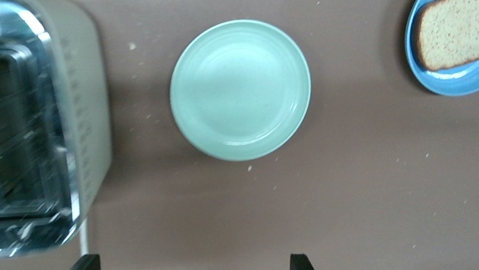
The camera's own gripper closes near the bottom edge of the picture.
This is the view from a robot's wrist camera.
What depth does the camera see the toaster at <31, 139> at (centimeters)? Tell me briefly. Looks like 27.7cm.
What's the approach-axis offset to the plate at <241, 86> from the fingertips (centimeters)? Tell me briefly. Something like 31.0cm.
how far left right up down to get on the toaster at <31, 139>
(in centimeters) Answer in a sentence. The move is 15.2cm to the left and 5.2cm up.
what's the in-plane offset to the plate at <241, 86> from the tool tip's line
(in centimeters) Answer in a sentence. The offset is 4.5cm to the right and 11.2cm up.
